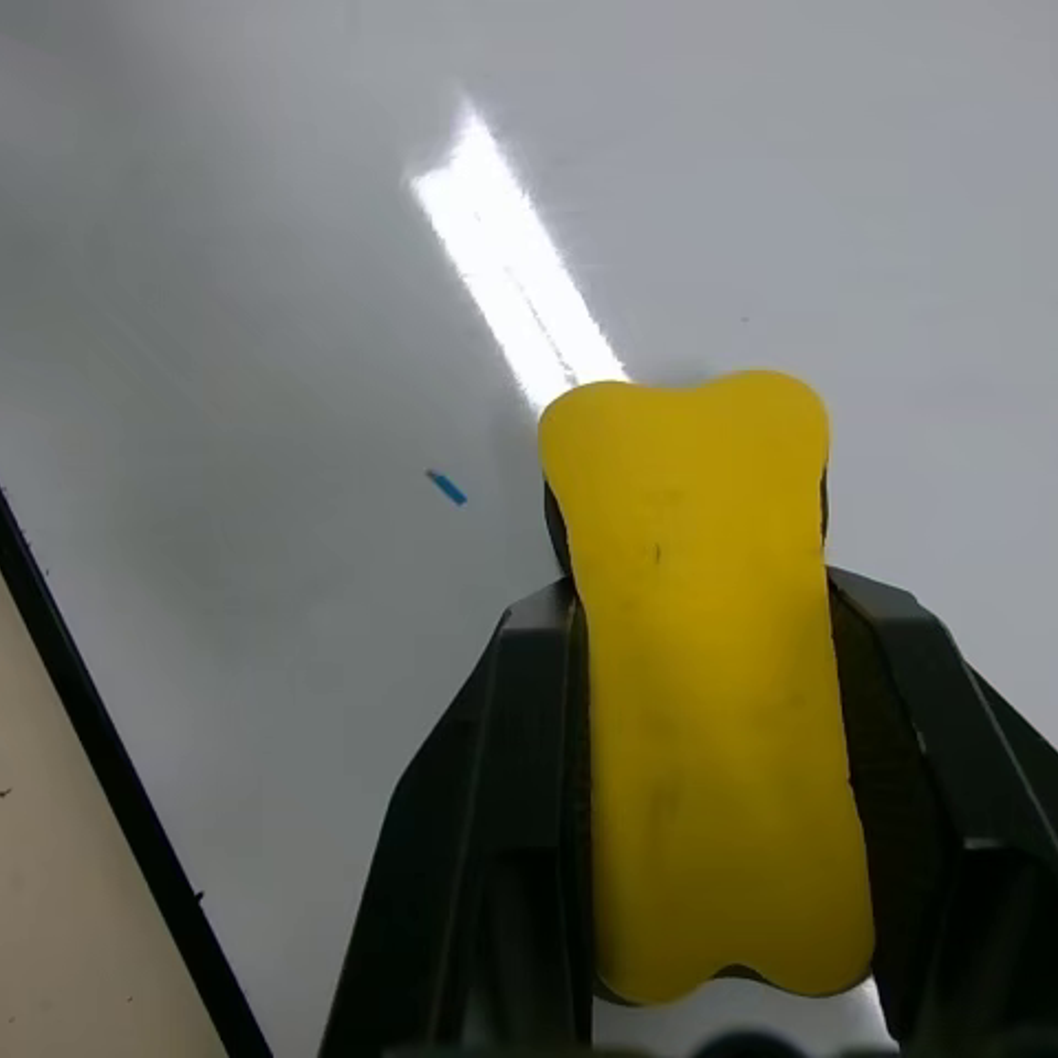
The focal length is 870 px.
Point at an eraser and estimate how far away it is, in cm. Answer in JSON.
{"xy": [702, 686], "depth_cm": 8.3}
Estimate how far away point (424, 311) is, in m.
0.130
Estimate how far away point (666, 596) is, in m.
0.087
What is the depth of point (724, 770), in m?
0.079
